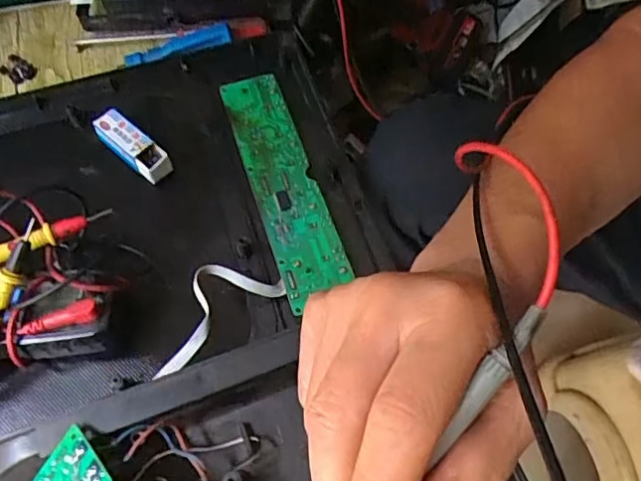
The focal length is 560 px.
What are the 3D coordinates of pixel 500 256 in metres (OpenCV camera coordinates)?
(0.092, 0.008, 0.283)

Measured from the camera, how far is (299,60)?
0.480m

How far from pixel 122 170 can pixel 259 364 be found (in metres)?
0.202

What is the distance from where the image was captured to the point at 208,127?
1.455ft

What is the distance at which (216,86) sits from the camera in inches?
18.09

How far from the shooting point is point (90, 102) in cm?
45.5

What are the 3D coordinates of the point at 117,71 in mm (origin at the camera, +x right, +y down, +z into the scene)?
(-167, -140, 459)

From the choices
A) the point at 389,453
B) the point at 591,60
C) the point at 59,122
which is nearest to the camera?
the point at 389,453

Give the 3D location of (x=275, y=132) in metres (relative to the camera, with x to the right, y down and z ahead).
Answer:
(-0.035, -0.084, 0.435)

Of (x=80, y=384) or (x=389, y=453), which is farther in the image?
(x=80, y=384)

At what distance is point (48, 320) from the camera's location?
32.5cm

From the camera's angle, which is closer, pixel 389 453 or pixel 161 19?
pixel 389 453

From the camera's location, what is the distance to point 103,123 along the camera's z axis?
423mm

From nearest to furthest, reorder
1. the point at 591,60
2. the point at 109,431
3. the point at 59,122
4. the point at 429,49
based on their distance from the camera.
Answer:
the point at 109,431, the point at 591,60, the point at 59,122, the point at 429,49

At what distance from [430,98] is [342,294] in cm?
78.0

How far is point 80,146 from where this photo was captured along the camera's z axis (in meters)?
0.440

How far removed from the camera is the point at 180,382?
311 millimetres

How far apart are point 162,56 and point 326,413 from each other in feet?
1.212

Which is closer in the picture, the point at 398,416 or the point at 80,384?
the point at 398,416

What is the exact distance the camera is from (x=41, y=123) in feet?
1.465

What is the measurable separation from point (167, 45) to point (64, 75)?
9.7 centimetres

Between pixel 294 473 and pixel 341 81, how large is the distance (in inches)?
26.98

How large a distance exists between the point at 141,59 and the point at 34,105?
93mm
